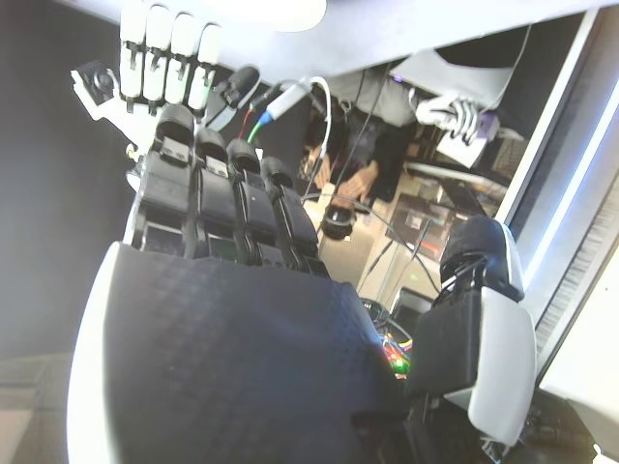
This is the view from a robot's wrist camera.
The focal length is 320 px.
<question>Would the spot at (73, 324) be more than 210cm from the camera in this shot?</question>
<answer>no</answer>
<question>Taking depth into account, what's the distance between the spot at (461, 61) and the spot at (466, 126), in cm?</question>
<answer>18.5</answer>
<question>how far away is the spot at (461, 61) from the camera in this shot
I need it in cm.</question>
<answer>80.0</answer>
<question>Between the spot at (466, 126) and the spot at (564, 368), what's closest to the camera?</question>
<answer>spot at (564, 368)</answer>
